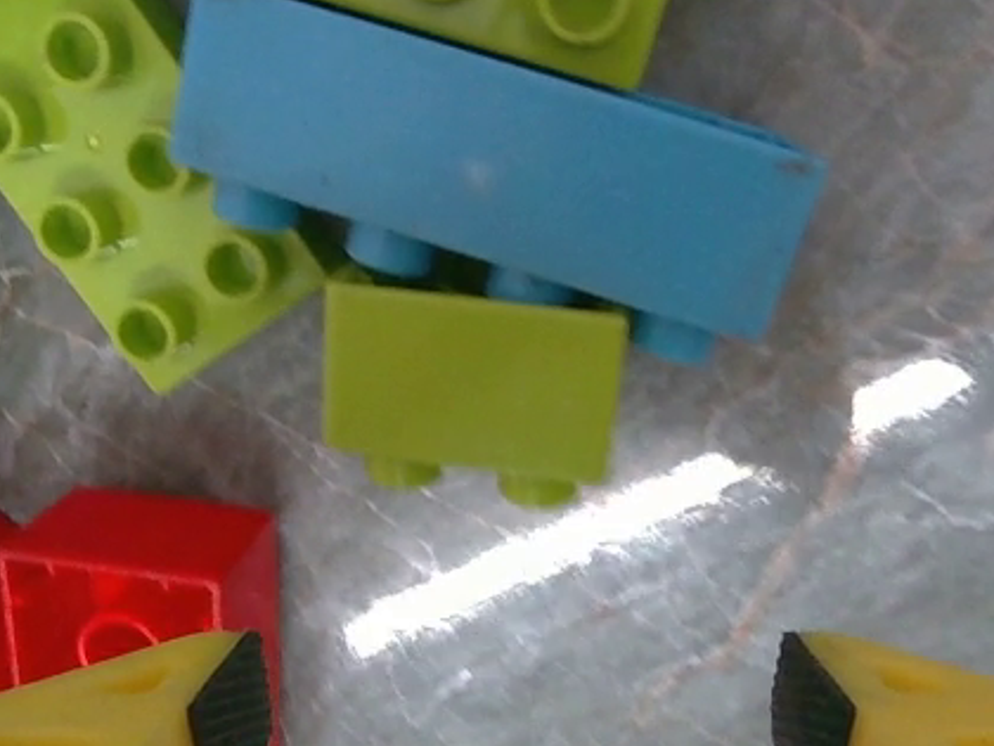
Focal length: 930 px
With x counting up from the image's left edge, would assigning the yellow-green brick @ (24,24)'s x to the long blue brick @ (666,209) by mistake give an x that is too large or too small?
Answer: Too small
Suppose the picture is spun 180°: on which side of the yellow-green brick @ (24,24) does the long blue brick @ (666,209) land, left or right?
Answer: Left
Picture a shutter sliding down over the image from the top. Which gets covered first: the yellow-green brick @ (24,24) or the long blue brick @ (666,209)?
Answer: The yellow-green brick
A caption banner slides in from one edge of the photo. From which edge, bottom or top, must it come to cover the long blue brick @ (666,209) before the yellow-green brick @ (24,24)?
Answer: Bottom
